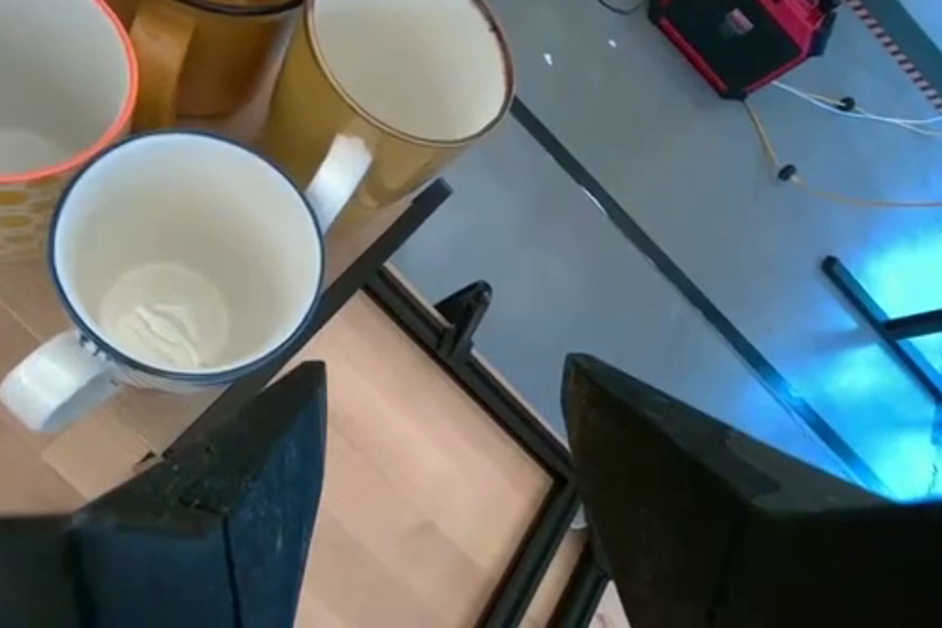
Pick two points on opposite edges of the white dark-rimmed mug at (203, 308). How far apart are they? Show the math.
Real size ≈ 7.9 cm
Opposite edges: (48, 258), (300, 339)
Size in the image = √((300 − 48)² + (339 − 258)²) = 265 px
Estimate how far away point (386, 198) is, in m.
0.292
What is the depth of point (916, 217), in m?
2.784
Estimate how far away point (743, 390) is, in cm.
196.8
